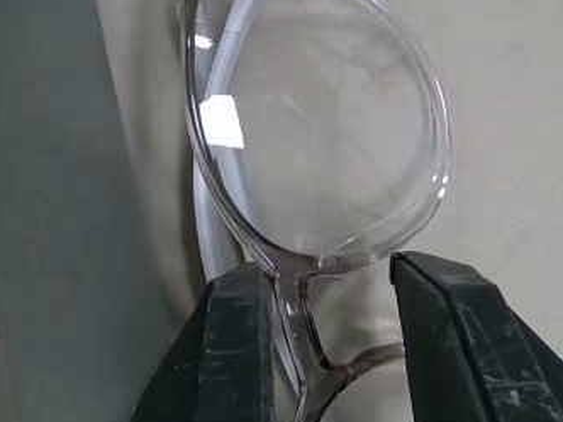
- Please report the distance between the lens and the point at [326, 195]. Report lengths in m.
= 0.123
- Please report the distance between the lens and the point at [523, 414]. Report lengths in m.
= 0.067
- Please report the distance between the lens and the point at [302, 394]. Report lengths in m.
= 0.114
